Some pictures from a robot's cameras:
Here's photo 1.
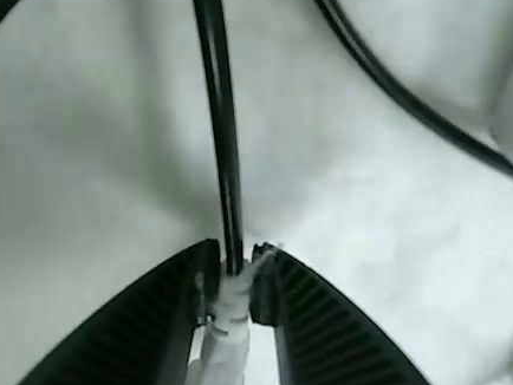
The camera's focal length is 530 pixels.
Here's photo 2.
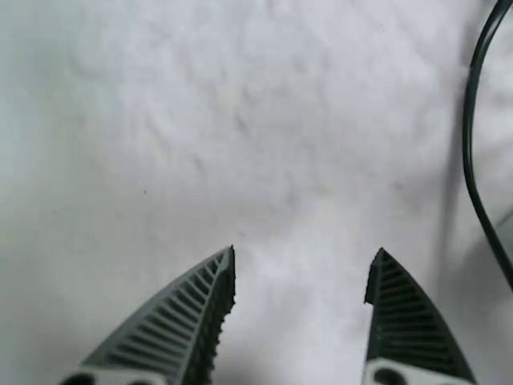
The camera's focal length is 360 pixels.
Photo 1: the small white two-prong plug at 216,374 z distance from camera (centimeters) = 12
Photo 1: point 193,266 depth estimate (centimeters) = 12
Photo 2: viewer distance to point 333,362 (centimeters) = 16
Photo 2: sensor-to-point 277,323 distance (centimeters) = 17
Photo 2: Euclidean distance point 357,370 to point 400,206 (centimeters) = 8
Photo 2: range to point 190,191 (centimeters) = 17
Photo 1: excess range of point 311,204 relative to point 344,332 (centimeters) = 2
